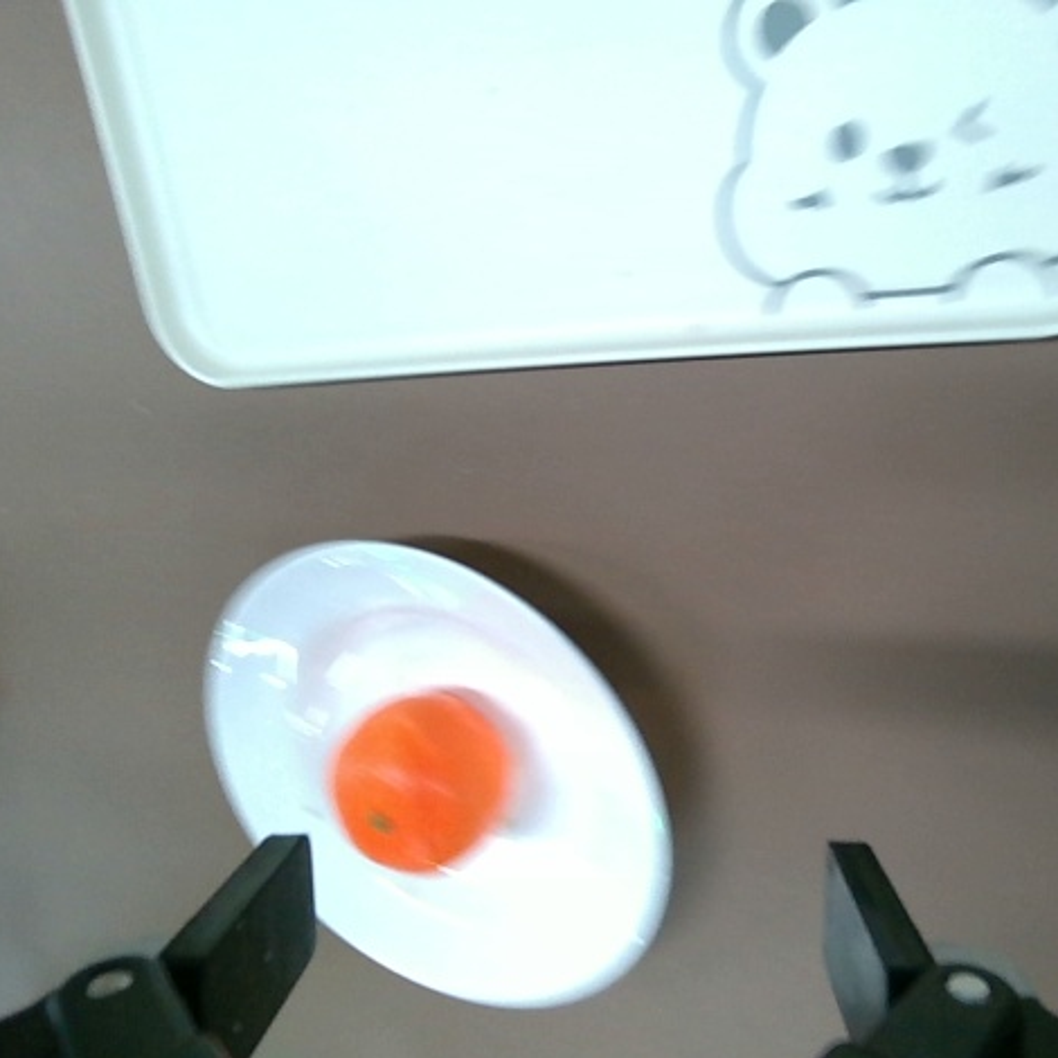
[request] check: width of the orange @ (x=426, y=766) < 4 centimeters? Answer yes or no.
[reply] no
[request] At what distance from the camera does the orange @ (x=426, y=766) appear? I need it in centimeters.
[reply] I'd say 33.6 centimeters.
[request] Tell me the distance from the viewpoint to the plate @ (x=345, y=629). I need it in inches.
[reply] Roughly 14.9 inches.
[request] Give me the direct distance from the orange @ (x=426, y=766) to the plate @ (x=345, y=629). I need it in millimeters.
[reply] Roughly 79 millimeters in a straight line.
